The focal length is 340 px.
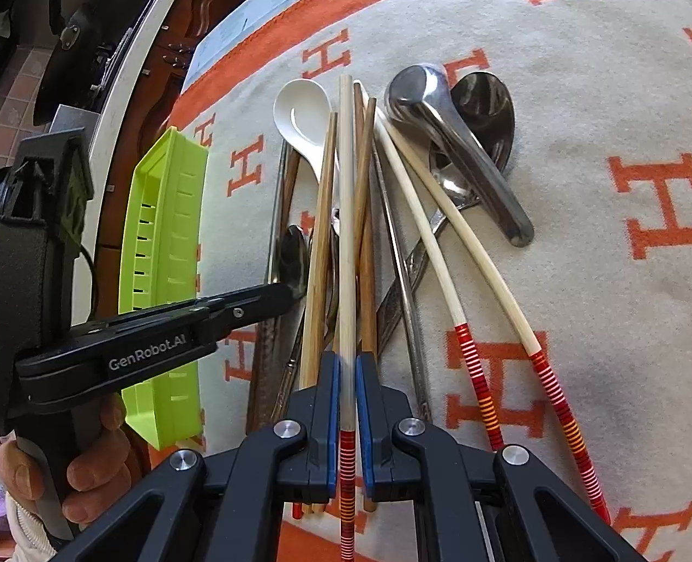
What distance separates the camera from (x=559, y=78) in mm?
115

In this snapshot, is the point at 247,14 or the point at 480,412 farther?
the point at 247,14

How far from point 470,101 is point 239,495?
157mm

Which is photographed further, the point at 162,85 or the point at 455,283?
the point at 162,85

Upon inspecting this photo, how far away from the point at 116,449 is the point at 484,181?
20.7cm

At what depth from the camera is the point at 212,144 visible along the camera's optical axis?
0.981ft

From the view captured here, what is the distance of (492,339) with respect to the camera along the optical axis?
0.433 ft

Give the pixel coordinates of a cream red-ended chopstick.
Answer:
(347, 235)

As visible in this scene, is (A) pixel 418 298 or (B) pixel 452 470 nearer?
(B) pixel 452 470

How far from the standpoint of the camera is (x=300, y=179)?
21.2 cm

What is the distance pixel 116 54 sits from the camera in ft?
1.688

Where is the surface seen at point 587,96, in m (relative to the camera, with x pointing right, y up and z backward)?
(0.112, 0.086, -0.107)

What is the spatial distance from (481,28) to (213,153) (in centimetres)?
26.0

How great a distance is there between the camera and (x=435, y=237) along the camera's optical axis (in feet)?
0.468

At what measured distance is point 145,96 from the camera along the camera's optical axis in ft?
1.496

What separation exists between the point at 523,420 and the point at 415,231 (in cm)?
10.1

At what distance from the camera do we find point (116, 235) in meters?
0.437

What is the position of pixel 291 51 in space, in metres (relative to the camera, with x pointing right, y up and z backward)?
(-0.047, 0.201, -0.240)
